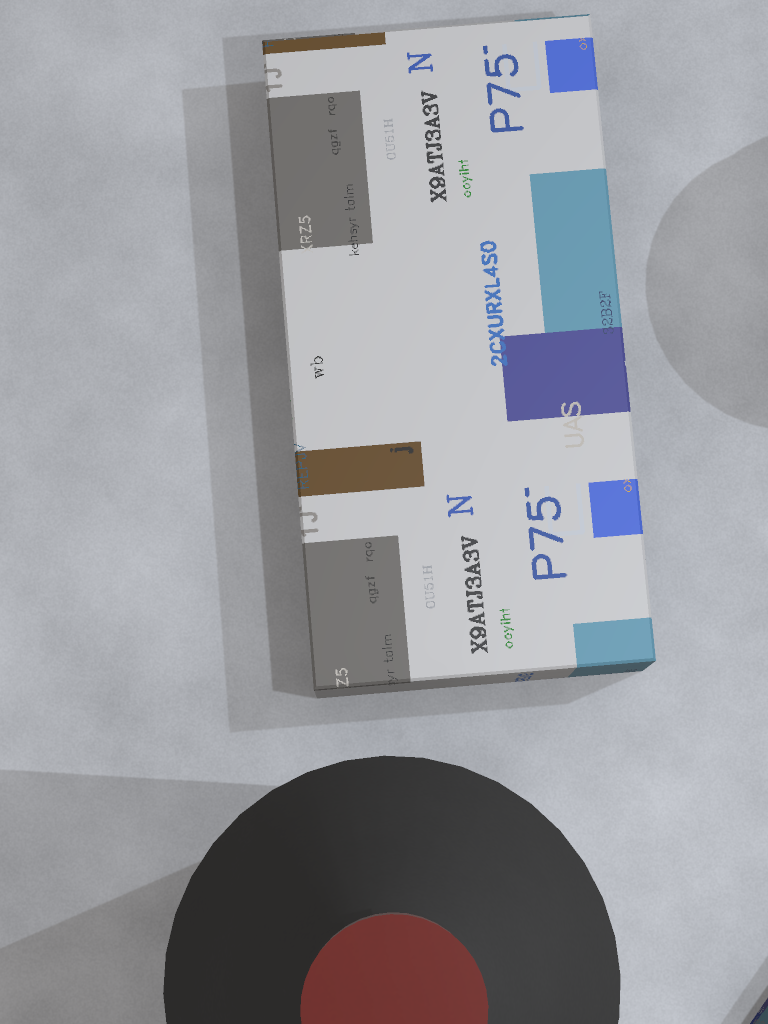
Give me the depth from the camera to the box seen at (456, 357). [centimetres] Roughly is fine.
roughly 67 centimeters
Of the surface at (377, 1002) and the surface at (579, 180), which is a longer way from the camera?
the surface at (579, 180)
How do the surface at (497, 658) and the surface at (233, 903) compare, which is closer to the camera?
the surface at (233, 903)
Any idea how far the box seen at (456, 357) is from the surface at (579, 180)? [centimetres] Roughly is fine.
roughly 6 centimeters
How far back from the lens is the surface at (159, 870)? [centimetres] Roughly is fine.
roughly 69 centimeters
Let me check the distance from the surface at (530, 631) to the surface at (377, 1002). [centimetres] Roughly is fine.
roughly 29 centimeters
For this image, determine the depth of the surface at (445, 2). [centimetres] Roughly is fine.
roughly 73 centimeters
